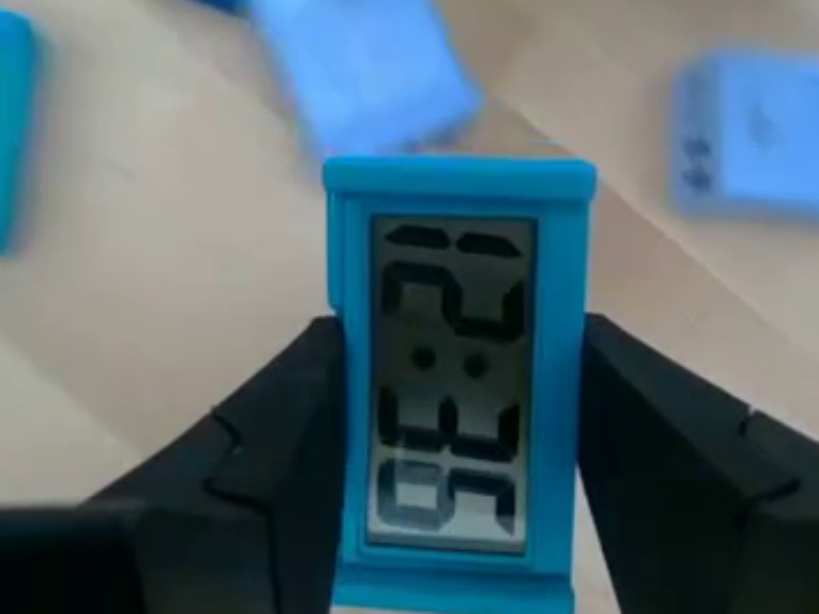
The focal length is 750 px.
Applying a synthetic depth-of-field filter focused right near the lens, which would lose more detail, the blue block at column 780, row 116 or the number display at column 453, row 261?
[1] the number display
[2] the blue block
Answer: [2] the blue block
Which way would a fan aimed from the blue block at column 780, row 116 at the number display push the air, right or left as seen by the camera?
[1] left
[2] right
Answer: [1] left
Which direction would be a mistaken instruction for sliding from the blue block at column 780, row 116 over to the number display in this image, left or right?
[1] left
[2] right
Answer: [2] right
